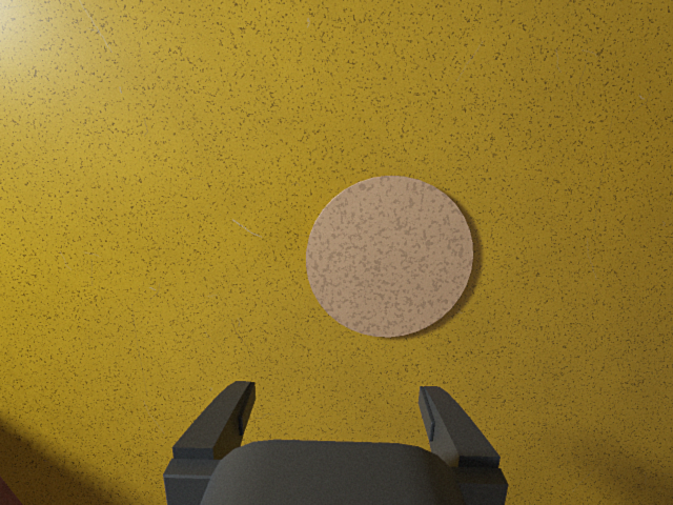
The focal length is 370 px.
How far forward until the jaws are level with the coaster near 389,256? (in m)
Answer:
0.099 metres
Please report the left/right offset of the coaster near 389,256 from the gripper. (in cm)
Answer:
right: 3.1 centimetres
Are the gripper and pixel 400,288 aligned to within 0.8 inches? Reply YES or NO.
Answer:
NO
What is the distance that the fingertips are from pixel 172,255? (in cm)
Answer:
14.5 centimetres
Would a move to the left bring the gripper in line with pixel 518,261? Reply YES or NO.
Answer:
NO
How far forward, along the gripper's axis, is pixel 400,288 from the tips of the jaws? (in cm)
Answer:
9.9 centimetres
